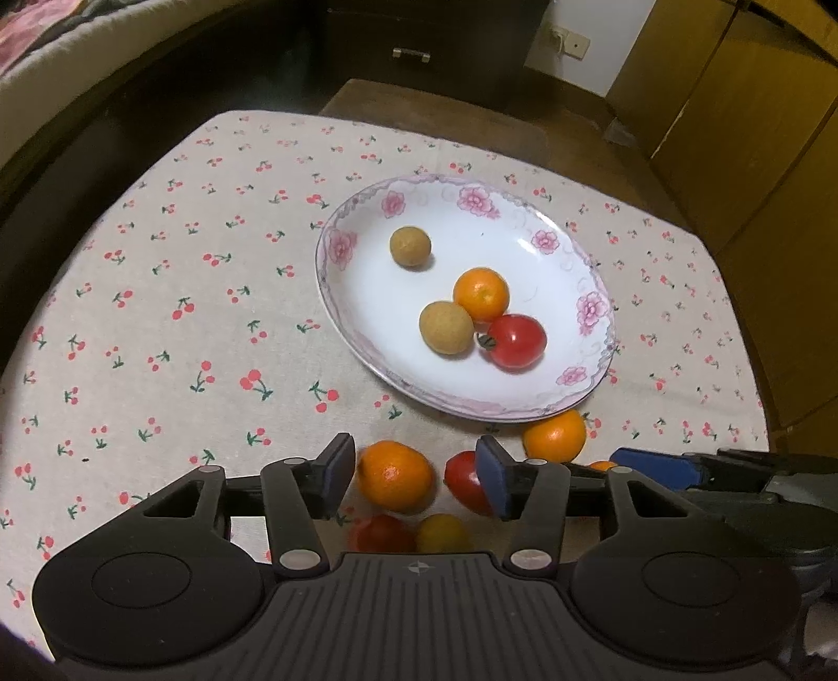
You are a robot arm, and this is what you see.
From this photo, how wide is the orange at x=481, y=289 in centimeters? Digits only. -> 3.1
What depth would a depth sensor at the camera report for the red tomato at x=513, y=341 in centimeters? Digits only. -> 20.4
ok so the white flowered plate at x=475, y=226 and the orange at x=481, y=289, which one is further away from the camera in this shot -> white flowered plate
